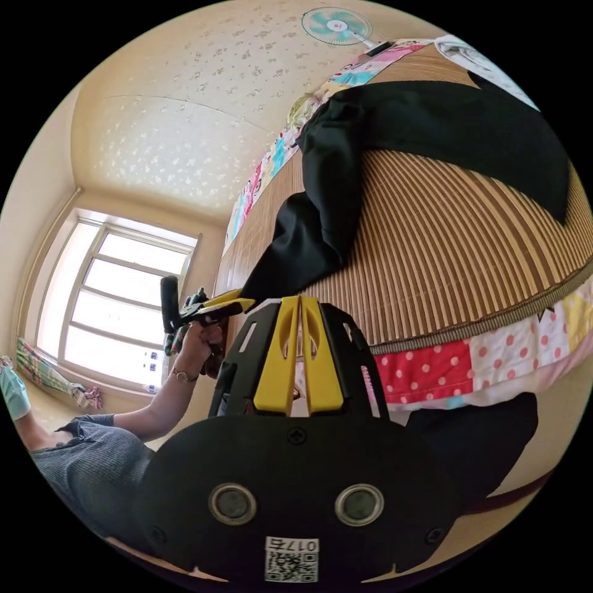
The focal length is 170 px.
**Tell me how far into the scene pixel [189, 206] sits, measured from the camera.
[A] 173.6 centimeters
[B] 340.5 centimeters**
[A]

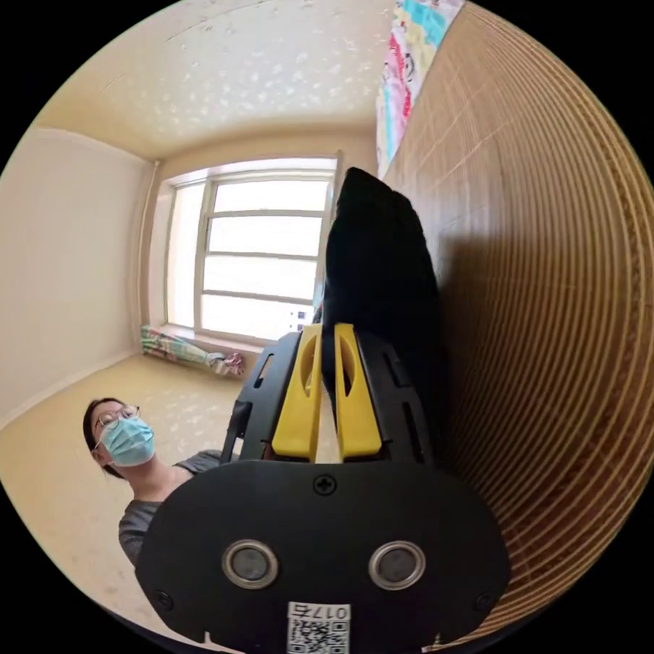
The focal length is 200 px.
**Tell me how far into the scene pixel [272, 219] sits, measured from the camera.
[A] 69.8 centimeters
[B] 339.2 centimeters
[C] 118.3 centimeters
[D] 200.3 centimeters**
[D]

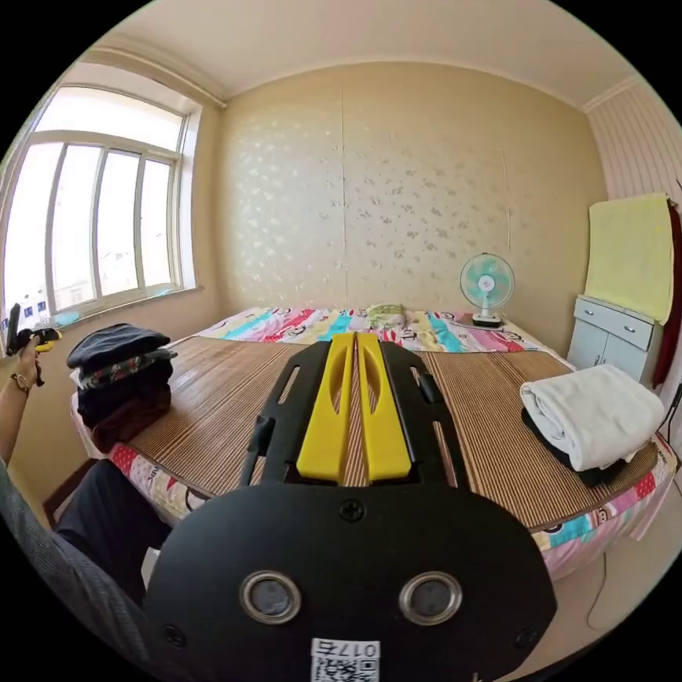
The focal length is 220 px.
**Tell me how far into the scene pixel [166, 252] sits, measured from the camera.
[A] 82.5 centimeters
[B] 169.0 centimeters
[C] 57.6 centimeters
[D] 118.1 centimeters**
[B]

